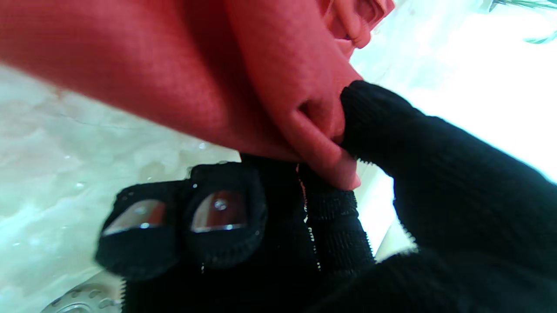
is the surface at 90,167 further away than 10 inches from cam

no

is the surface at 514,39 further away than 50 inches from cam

no

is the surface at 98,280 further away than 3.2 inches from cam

yes

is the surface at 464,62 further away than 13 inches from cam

yes

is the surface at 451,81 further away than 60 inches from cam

no

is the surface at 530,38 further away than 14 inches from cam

yes

